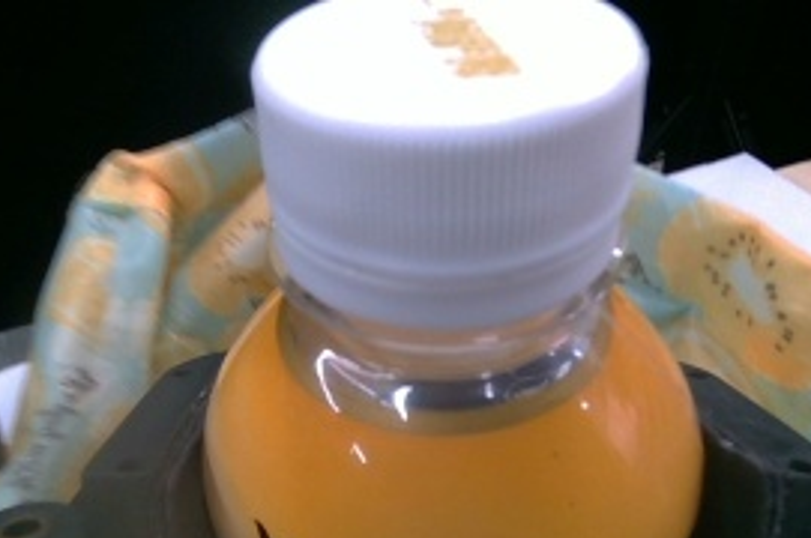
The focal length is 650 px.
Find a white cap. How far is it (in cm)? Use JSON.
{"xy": [450, 135], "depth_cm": 4.6}
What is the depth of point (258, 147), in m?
0.19
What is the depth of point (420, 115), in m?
0.05
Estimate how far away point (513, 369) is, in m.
0.06
